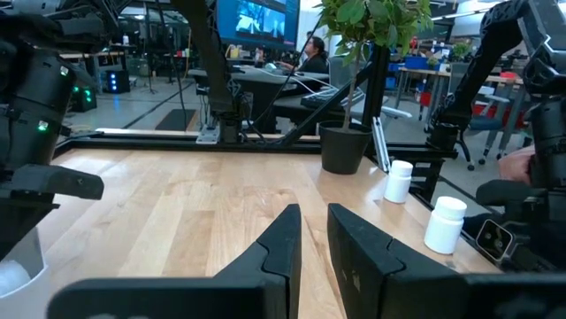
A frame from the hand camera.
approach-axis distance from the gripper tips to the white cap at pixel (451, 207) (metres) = 0.238
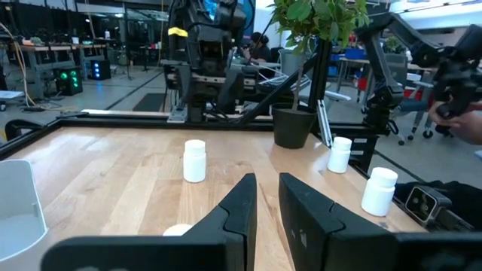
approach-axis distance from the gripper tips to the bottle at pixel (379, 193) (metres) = 0.235
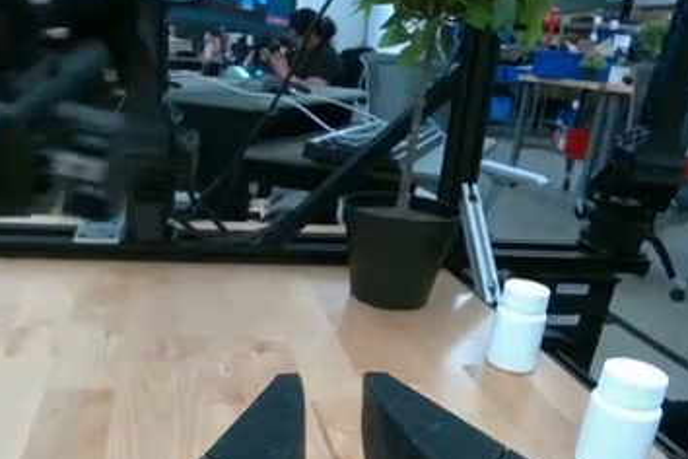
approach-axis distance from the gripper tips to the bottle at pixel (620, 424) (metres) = 0.235
